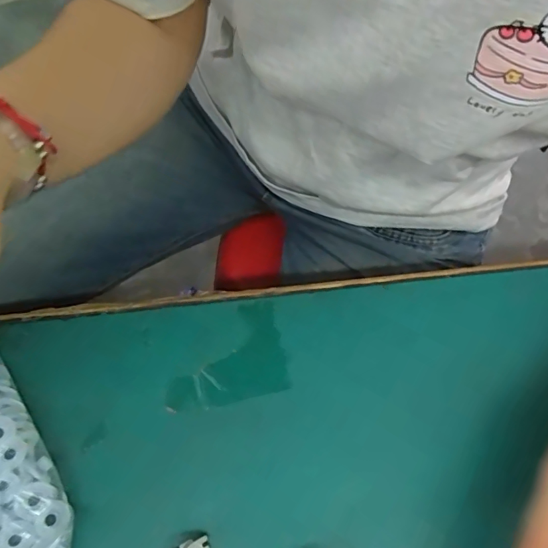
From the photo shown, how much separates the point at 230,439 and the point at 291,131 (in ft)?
0.86

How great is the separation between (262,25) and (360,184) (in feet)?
0.49

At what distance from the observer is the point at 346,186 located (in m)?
0.37

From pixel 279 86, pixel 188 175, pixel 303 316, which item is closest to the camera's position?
pixel 303 316

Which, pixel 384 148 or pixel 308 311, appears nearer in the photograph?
pixel 308 311

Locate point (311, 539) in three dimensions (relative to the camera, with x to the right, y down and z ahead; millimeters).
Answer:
(17, 113, 196)

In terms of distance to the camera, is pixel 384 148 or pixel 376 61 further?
pixel 384 148

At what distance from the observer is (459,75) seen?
0.747 feet

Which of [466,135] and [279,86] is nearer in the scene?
[466,135]

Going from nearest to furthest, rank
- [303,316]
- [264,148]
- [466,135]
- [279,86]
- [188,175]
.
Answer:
[303,316] < [466,135] < [279,86] < [264,148] < [188,175]

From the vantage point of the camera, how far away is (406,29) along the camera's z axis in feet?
0.75

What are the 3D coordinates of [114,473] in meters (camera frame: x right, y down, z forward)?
(-0.070, 0.088, 0.204)

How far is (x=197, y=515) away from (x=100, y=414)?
2.49 inches

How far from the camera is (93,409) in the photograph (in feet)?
0.70

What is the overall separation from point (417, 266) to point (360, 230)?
2.38 inches

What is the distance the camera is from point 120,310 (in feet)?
0.75

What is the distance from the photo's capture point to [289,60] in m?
0.29

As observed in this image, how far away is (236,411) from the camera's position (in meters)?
0.21

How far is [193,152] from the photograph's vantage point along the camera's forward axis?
45.7 centimetres

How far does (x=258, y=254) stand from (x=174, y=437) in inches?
13.68

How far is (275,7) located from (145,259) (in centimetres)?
29.0

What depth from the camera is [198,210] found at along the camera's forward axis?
47.4 cm

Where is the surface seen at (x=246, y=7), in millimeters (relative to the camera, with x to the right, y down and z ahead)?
(-15, -154, 260)
